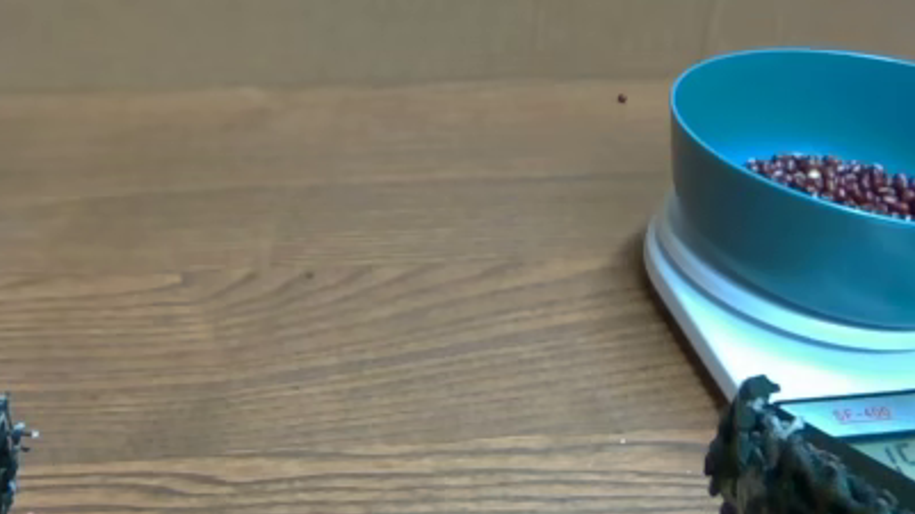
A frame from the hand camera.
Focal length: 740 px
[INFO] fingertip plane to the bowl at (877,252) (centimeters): 15.6
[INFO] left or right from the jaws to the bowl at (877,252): right
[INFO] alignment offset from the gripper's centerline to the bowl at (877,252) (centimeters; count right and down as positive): [18.3, 7.2]
